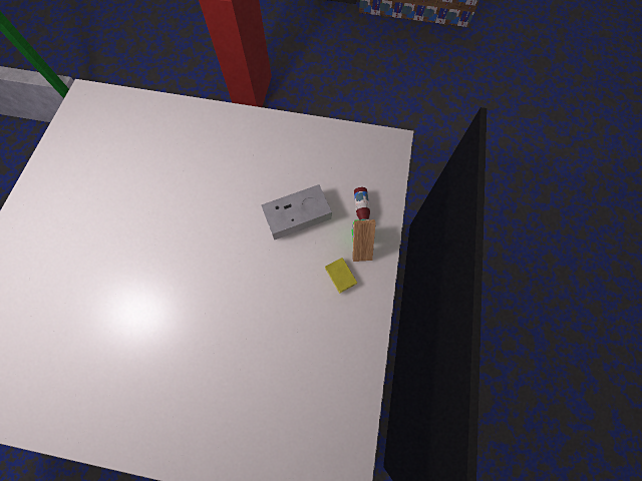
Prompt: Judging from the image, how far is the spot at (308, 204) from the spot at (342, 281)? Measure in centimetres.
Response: 25.8 centimetres

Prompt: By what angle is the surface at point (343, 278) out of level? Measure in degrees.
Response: 0 degrees

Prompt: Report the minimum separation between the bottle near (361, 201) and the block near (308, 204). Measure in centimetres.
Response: 7.8 centimetres

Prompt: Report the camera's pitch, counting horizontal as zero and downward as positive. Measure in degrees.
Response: 69 degrees

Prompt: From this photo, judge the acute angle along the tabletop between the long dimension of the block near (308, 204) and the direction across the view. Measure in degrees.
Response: 22 degrees

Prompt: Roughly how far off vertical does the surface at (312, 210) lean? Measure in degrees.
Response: 84 degrees

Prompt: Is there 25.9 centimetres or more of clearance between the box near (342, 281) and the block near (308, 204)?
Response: nope

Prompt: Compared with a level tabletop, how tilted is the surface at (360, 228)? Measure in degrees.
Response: 60 degrees

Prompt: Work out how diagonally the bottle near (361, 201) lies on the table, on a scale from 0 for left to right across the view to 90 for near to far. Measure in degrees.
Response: 86 degrees

